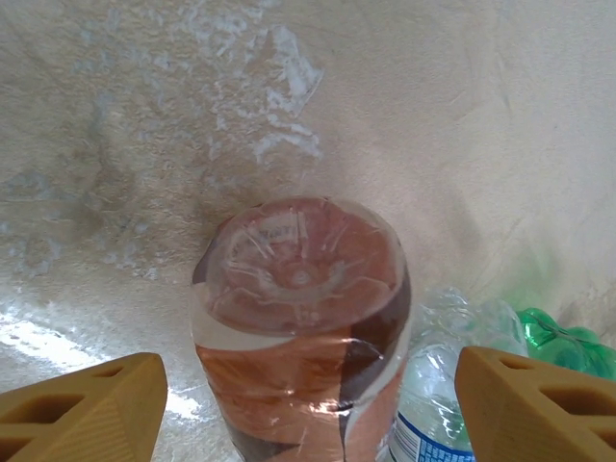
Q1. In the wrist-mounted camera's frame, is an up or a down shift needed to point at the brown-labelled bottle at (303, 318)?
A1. Up.

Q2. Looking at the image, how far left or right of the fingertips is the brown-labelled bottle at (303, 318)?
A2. 0.1 centimeters left.

